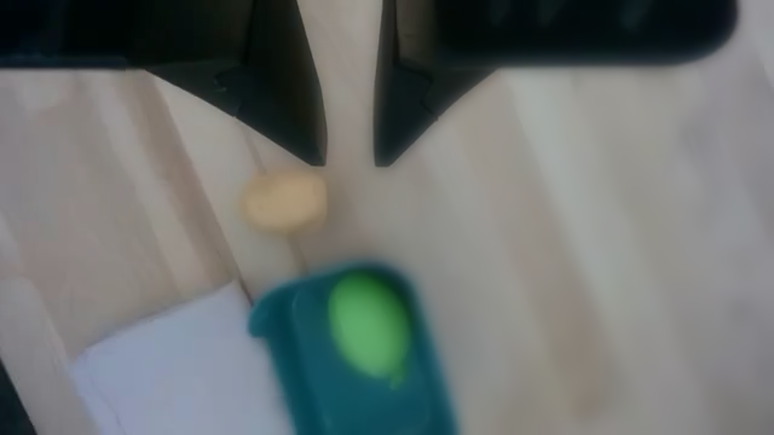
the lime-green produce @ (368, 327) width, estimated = 6.6 centimeters
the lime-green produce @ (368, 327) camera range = 24.8 centimeters
